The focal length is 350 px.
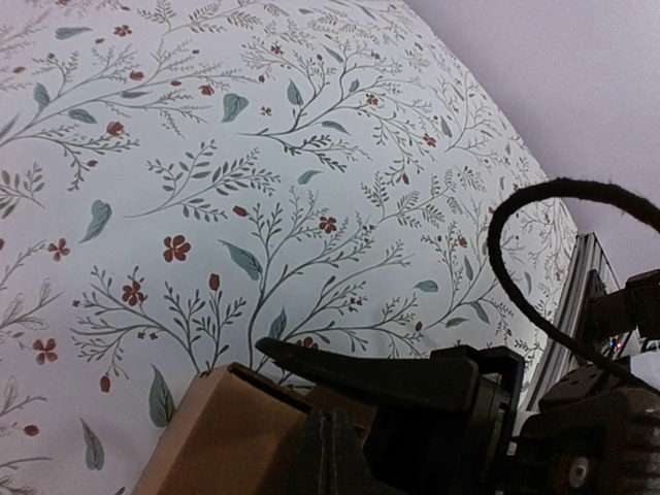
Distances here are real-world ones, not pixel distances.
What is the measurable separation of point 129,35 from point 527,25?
58.0cm

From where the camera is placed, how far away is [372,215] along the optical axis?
10.58 inches

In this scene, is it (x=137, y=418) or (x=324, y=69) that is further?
(x=324, y=69)

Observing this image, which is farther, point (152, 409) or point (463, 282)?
point (463, 282)

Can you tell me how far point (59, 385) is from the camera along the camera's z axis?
129 millimetres

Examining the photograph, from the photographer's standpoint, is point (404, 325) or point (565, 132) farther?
point (565, 132)

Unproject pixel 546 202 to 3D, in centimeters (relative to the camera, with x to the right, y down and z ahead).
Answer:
(33.1, -6.0, 45.9)

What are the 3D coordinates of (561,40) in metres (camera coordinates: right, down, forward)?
(0.384, -0.329, 0.421)

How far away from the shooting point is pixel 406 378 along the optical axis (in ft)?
0.378

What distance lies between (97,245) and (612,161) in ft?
2.279

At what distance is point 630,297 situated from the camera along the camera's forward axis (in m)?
0.343

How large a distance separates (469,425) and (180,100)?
0.258m

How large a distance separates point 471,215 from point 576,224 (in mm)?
391

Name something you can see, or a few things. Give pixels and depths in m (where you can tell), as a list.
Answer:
- box (211, 438): 0.096 m
- black cable (506, 278)

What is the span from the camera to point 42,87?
17.4cm

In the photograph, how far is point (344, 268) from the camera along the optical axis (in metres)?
0.238

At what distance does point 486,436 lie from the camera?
0.109 meters

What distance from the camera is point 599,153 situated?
1.527ft
